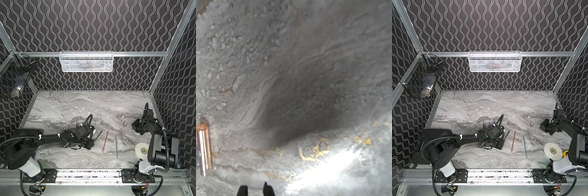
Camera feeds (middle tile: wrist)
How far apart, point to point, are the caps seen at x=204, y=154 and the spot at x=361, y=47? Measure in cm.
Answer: 13.7cm
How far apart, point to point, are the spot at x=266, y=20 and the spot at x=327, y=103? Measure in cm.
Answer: 5.6cm
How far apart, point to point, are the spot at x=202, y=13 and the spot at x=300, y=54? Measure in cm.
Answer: 7.0cm
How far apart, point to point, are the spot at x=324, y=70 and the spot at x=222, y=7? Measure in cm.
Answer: 7.1cm
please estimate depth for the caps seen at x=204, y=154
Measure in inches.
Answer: 5.0in
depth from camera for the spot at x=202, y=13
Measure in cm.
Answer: 9.7cm
